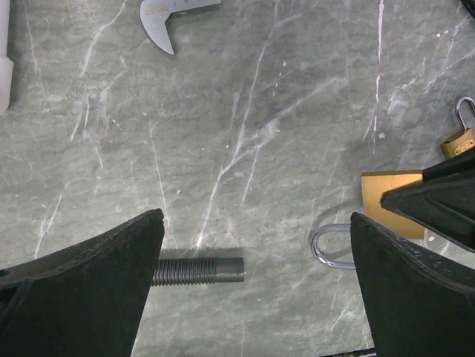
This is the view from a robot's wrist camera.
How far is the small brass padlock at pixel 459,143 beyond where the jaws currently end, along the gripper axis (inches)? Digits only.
6.9
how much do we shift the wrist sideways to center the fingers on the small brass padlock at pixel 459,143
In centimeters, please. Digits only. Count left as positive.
-21.4
